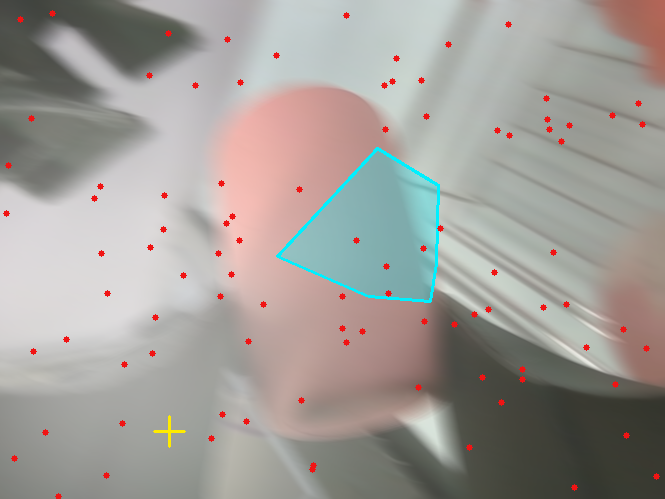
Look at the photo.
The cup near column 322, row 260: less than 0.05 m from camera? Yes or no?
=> no
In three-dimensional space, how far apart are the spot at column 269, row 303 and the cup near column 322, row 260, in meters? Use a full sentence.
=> The estimated distance from the cup near column 322, row 260 to the spot at column 269, row 303 is 0.02 m.
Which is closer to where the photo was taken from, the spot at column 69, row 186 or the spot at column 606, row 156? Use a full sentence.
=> Between the spot at column 69, row 186 and the spot at column 606, row 156, the one that comes first in depth is the spot at column 69, row 186.
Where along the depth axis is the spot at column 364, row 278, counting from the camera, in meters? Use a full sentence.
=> The spot at column 364, row 278 appears at a camera distance of 0.11 m.
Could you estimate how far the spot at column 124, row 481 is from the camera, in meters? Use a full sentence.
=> In this image, the depth of the spot at column 124, row 481 is roughly 0.07 m.
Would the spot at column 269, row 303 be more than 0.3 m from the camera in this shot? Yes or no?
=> no
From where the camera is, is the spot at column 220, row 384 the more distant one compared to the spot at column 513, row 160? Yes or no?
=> no
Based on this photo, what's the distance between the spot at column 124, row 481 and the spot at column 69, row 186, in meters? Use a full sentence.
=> The direct distance between the spot at column 124, row 481 and the spot at column 69, row 186 works out to 0.22 m.
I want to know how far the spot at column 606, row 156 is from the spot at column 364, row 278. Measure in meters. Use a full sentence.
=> The spot at column 606, row 156 and the spot at column 364, row 278 are 0.26 m apart.
